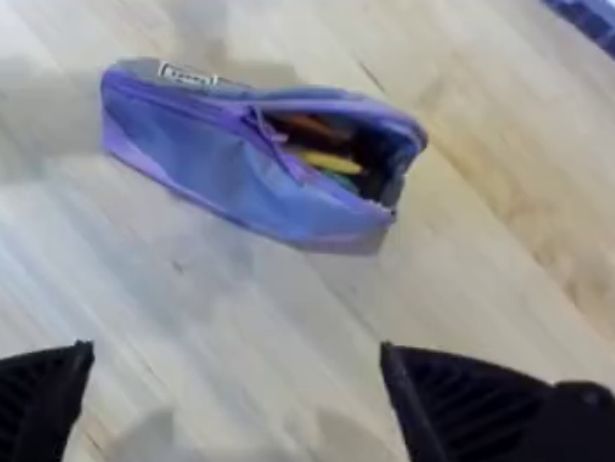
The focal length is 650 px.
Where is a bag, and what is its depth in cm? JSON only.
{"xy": [289, 159], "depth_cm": 40.3}
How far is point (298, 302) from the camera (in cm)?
47.2
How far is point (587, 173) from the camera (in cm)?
50.0
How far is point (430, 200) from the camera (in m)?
0.489
